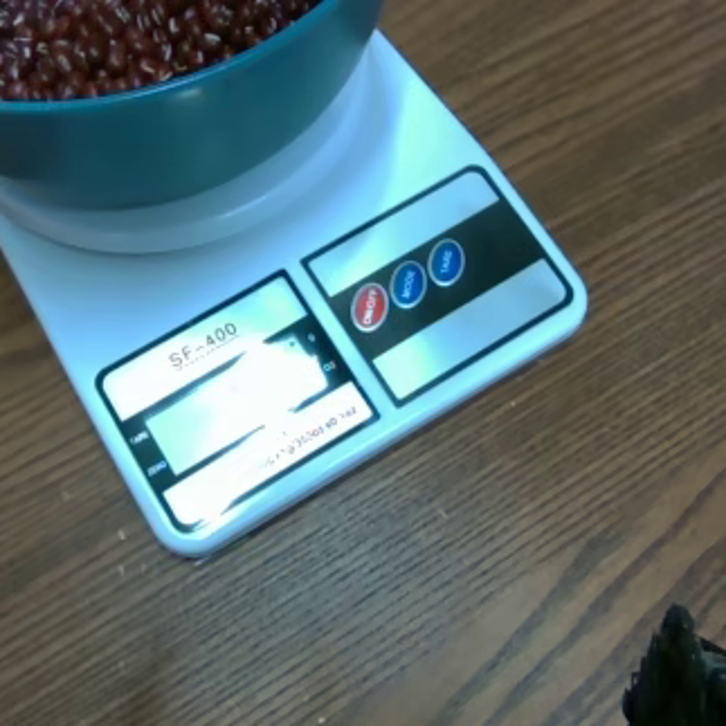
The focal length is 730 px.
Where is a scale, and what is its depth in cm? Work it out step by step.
Location: (284, 313)
Endpoints: (67, 368), (474, 139)
Size in pixels = √((474 - 67)² + (368 - 139)²) = 467 px
Actual size ≈ 15.1 cm
Distance = focal length · actual size / size in pixels = 730 · 15.1 / 467 = 23.6 cm
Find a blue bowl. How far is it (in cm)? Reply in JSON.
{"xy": [138, 147], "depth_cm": 17.1}
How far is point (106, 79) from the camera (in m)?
0.21
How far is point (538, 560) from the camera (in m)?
0.21
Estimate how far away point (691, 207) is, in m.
0.25
